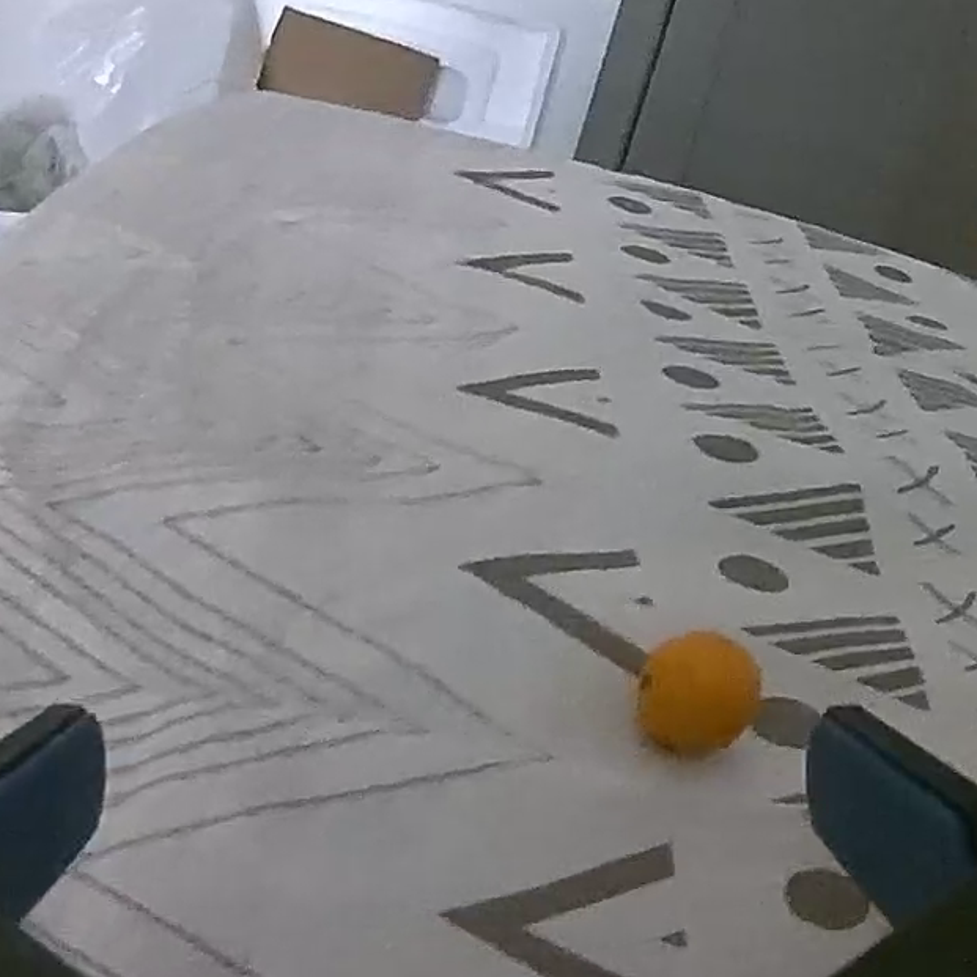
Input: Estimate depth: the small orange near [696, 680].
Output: Around 9in.
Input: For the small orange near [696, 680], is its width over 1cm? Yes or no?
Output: yes
